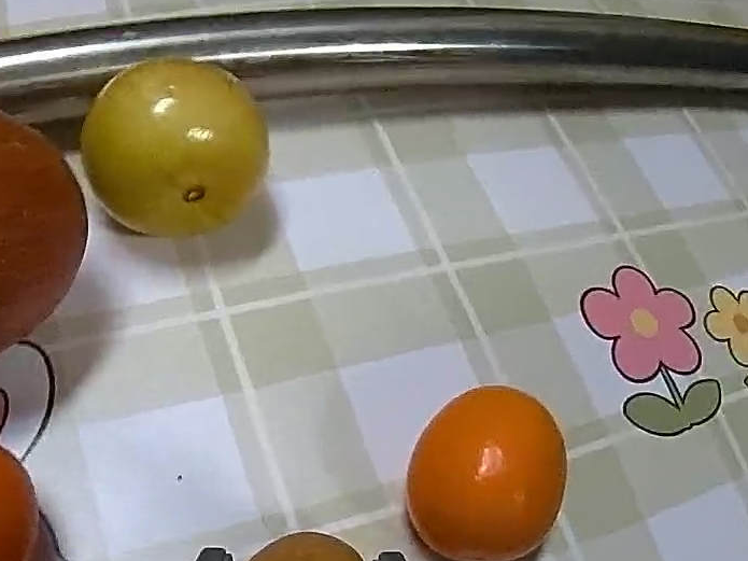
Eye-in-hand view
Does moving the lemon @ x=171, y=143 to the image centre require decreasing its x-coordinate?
no
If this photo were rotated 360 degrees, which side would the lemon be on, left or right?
left
